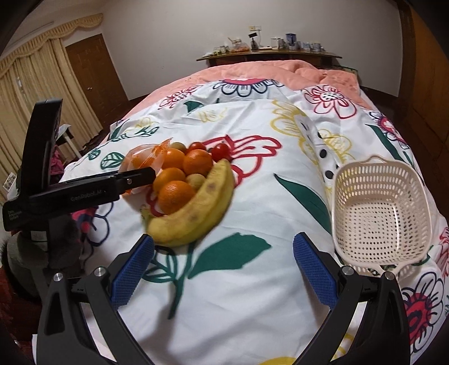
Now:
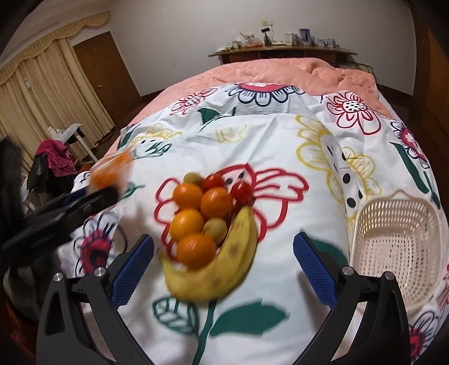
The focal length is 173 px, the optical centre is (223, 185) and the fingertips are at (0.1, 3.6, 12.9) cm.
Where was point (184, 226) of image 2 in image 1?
[166, 179]
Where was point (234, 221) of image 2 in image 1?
[212, 169]
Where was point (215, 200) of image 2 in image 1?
[196, 157]
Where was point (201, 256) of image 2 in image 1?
[180, 196]
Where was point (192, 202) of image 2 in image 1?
[175, 162]
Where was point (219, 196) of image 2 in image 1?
[199, 154]
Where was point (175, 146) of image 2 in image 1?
[162, 128]
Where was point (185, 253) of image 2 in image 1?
[165, 195]
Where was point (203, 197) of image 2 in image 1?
[185, 157]
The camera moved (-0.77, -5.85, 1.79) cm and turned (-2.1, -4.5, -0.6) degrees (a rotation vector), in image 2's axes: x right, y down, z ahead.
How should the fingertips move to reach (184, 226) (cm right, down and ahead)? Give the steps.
Match in image 1: (166, 179)
Lens distortion: small
Corrected for the turn = (166, 179) rotated by (2.1, 4.5, 0.6) degrees = (181, 172)
Parallax in y = 172 - 226 = -54 px
Pixels from centre = 172 - 185 = -13 px
Depth = (focal length * move down - pixels from centre * move ahead) / parallax = (173 * (-5.85) - (-13) * 1.79) / (-54) = (-1012.05 - (-23.27)) / (-54) = -988.78 / (-54) = 18.3 cm
Right of the camera: about -4.2 cm
Down from the camera: about 4.6 cm
From the fingertips = (right, down, depth) - fingertips = (-4.2, 4.6, 18.3) - (0.1, 3.6, 12.9) = (-4.3, 1.0, 5.4) cm
Would closing now pinch that exact spot? no
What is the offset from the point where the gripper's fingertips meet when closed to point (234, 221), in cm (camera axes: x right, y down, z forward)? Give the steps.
Match in image 1: (212, 169)
Lens distortion: small
Corrected for the turn = (212, 169) rotated by (2.1, 4.5, 0.6) degrees = (226, 163)
Parallax in y = 163 - 221 = -58 px
Pixels from centre = 163 - 185 = -22 px
Depth = (focal length * move down - pixels from centre * move ahead) / parallax = (173 * (-5.85) - (-22) * 1.79) / (-58) = (-1012.05 - (-39.38)) / (-58) = -972.67 / (-58) = 16.8 cm
Right of the camera = (x - centre x) * depth / focal length = (234 - 223) * 16.8 / 173 = 1.1 cm
Down from the camera = (y - centre y) * depth / focal length = (221 - 185) * 16.8 / 173 = 3.5 cm
From the fingertips = (right, down, depth) - fingertips = (1.1, 3.5, 16.8) - (0.1, 3.6, 12.9) = (1.0, -0.1, 3.9) cm
Would closing now pinch that exact spot? no
